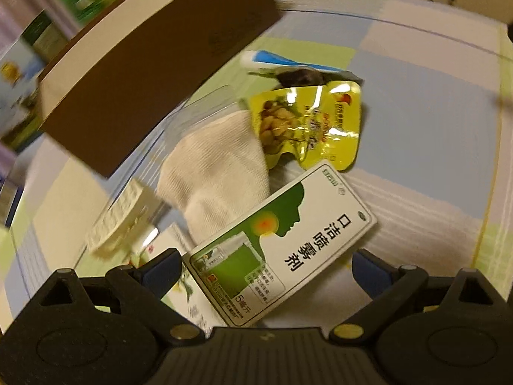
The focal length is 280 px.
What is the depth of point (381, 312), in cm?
6.7
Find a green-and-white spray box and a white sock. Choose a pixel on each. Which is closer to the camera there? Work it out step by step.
Green-and-white spray box: at (274, 246), depth ≈ 15.8 cm
White sock: at (218, 170), depth ≈ 19.2 cm
Comparison: 15.8 < 19.2
Answer: green-and-white spray box
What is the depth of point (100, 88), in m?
0.246
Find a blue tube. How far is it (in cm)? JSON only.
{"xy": [270, 60], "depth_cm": 27.9}
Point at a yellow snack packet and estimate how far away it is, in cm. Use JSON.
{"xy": [308, 126], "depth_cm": 23.0}
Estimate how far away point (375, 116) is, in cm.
23.9
